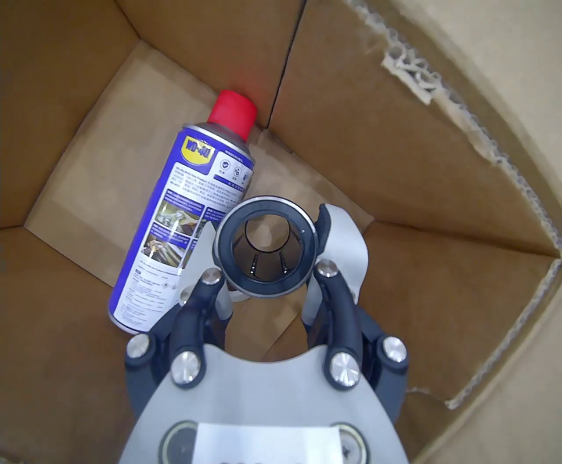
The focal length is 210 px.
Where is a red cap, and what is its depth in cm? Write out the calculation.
Position in the image: (233, 111)
Endpoints: (215, 103), (254, 123)
Size in the image = sqrt((254 - 215)^2 + (123 - 103)^2) = 44 px
True size ≈ 3.2 cm
Distance = focal length * true size / size in the image = 210 * 3.2 / 44 = 15.3 cm
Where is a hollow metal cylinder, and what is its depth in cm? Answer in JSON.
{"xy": [265, 287], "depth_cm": 10.4}
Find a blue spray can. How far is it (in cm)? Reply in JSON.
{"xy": [188, 211], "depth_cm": 14.4}
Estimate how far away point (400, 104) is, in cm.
7.2
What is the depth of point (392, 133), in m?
0.09
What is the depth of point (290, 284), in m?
0.10
